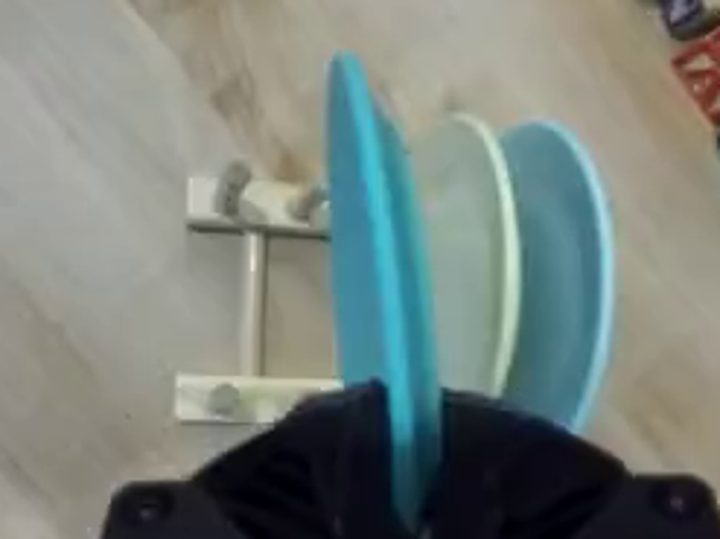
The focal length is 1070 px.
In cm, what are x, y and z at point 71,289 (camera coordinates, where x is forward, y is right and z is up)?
(37.0, -9.9, -0.7)

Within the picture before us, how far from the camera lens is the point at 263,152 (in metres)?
0.388

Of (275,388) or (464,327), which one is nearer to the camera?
(464,327)

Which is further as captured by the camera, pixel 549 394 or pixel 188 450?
pixel 188 450

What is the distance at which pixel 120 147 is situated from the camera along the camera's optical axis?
1.245ft

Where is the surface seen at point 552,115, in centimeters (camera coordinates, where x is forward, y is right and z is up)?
(41.0, 7.4, 5.9)

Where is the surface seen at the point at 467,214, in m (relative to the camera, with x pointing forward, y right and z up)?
(0.308, 0.031, 0.016)

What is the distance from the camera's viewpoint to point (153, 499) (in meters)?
0.146

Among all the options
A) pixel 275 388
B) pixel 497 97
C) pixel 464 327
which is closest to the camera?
pixel 464 327

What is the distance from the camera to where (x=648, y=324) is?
0.408 m

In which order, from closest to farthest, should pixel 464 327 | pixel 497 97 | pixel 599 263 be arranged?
pixel 599 263, pixel 464 327, pixel 497 97

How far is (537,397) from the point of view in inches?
11.97

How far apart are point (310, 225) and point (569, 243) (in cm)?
10.5

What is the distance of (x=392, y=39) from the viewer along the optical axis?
40.2cm

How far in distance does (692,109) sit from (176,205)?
20.4 cm

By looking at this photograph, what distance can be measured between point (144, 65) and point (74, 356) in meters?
0.105

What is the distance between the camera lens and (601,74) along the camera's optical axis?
0.416 metres

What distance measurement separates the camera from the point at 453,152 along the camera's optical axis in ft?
1.059

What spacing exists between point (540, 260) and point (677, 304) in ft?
0.392

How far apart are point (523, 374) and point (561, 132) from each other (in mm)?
71

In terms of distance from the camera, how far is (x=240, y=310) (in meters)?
0.379

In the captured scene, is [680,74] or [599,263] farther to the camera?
[680,74]

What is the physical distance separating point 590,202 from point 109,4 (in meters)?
0.193
